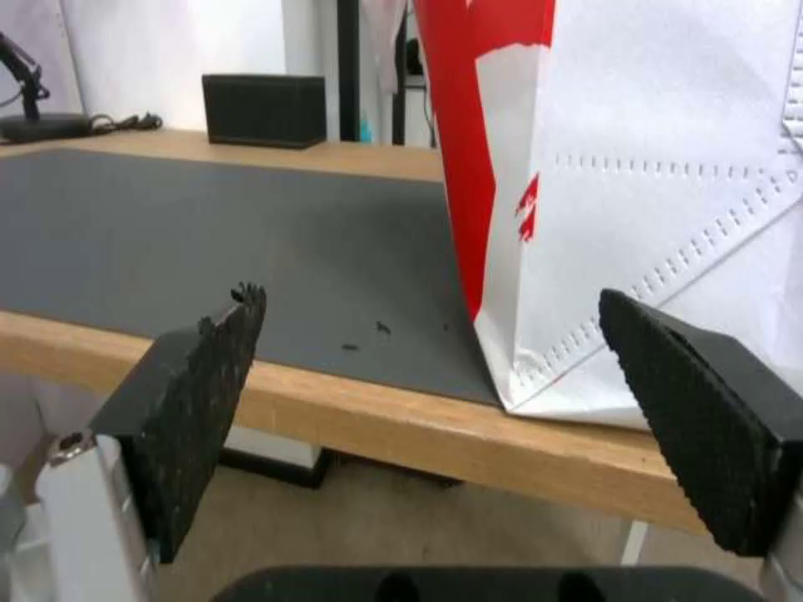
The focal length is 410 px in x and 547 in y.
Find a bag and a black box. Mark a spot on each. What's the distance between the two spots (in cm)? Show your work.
Bag: at (620, 136), depth: about 18.0 cm
Black box: at (252, 109), depth: about 75.4 cm
Difference across the image: about 43.5 cm
Depth difference = 75.4 - 18.0 = 57.4 cm
Straight-line distance = sqrt(difference across the image^2 + depth difference^2) = sqrt(43.5^2 + 57.4^2) = 72.0 cm
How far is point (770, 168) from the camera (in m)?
0.165
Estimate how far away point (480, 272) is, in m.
0.235
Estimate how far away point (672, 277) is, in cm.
18.8
